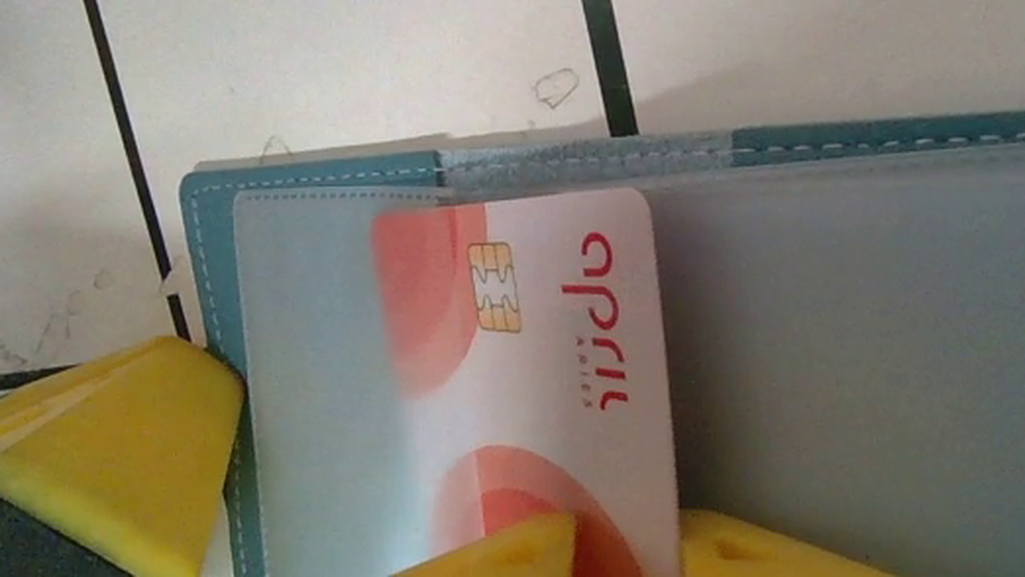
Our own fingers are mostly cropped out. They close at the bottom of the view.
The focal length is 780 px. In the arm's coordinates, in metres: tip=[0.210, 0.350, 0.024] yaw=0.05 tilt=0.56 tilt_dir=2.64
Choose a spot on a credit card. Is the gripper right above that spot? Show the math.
Credit card: at (515, 362)
Going straight down, the gripper lands at: (627, 557)
Gap right in the image ≈ -0.013 m
Gap up in the image ≈ 0.024 m
Image right, in the arm's axes = (cos(yaw), sin(yaw)) = (cos(0.05), sin(0.05)) = (0.999, 0.050)
Image up, in the arm's axes = (-sin(yaw), cos(yaw)) = (-0.050, 0.999)
Move = gap right × image right + gap up × image up = -0.013 × (0.999, 0.050) + 0.024 × (-0.050, 0.999) = (-0.014, 0.023) m
Target = tip + move = (0.210, 0.350) + (-0.014, 0.023) = (0.196, 0.373) m
Distance to move = √((-0.014)² + 0.023²) = 0.027 m
Lined up (within 0.02 m)? 0.027 ≥ 0.02, so no
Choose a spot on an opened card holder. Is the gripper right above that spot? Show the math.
Opened card holder: at (886, 362)
Going straight down, the gripper lands at: (627, 557)
Gap right in the image ≈ 0.028 m
Gap up in the image ≈ 0.027 m
Image right, in the arm's axes = (cos(yaw), sin(yaw)) = (cos(0.05), sin(0.05)) = (0.999, 0.050)
Image up, in the arm's axes = (-sin(yaw), cos(yaw)) = (-0.050, 0.999)
Move = gap right × image right + gap up × image up = 0.028 × (0.999, 0.050) + 0.027 × (-0.050, 0.999) = (0.027, 0.028) m
Target = tip + move = (0.210, 0.350) + (0.027, 0.028) = (0.237, 0.378) m
Distance to move = √(0.027² + 0.028²) = 0.039 m
Lined up (within 0.02 m)? 0.039 ≥ 0.02, so no
